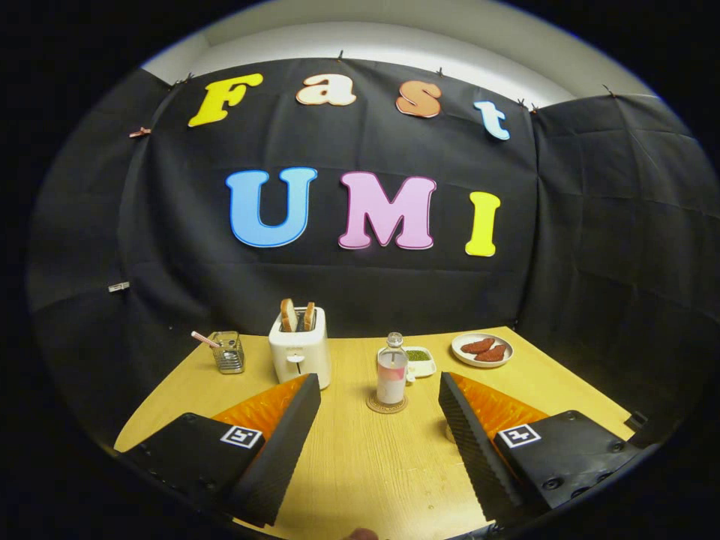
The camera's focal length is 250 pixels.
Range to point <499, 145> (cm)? Roughly 89.5 centimetres.
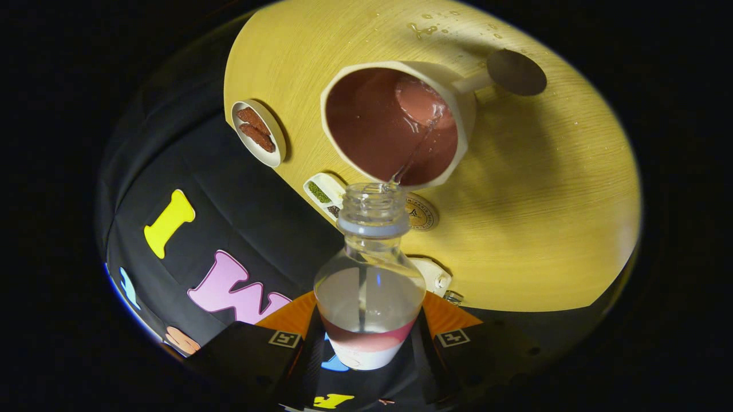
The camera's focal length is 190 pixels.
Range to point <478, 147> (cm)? Roughly 15.2 centimetres.
